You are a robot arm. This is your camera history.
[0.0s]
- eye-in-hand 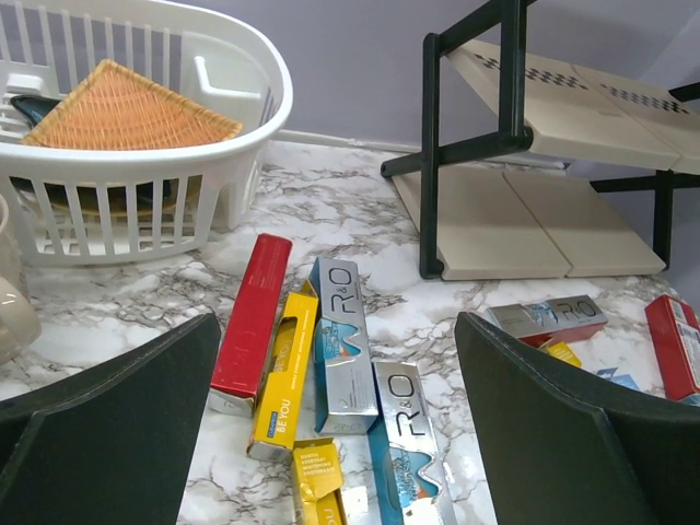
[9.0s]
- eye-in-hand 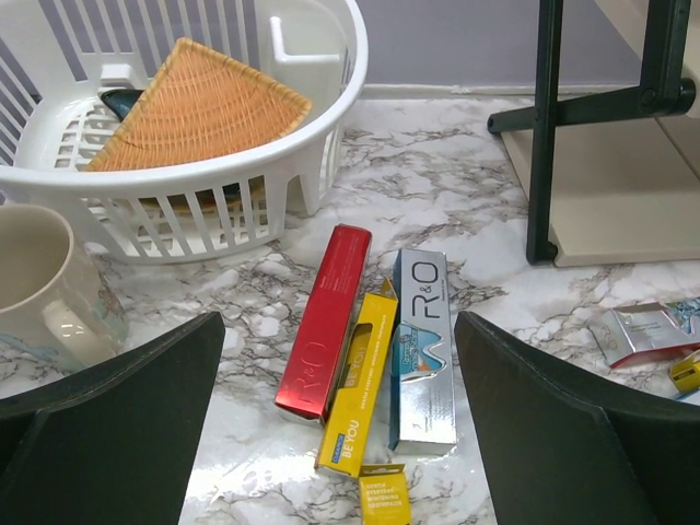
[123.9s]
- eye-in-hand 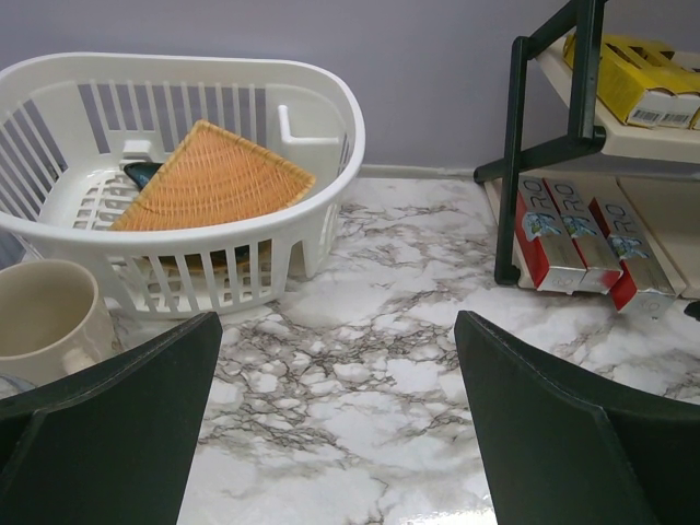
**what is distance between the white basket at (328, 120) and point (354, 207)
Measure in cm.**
13.0 cm.

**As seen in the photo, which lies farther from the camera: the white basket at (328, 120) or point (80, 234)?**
The white basket at (328, 120).

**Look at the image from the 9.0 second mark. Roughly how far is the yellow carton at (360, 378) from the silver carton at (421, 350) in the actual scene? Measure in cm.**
6.1 cm.

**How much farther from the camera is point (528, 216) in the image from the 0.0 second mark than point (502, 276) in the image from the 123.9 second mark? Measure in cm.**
17.2 cm.

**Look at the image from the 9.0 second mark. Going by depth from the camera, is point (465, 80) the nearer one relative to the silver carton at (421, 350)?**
No.

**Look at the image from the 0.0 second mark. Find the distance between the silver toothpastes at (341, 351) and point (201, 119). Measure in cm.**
32.0 cm.

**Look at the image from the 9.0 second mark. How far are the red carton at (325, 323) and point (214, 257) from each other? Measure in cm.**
16.0 cm.

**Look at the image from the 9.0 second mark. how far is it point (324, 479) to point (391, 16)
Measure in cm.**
55.8 cm.

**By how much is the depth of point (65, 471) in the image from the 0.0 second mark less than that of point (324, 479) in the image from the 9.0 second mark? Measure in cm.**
28.6 cm.

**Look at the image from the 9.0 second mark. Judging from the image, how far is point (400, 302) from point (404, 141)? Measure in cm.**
26.8 cm.

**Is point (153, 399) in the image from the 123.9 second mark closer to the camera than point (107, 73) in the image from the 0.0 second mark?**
Yes.

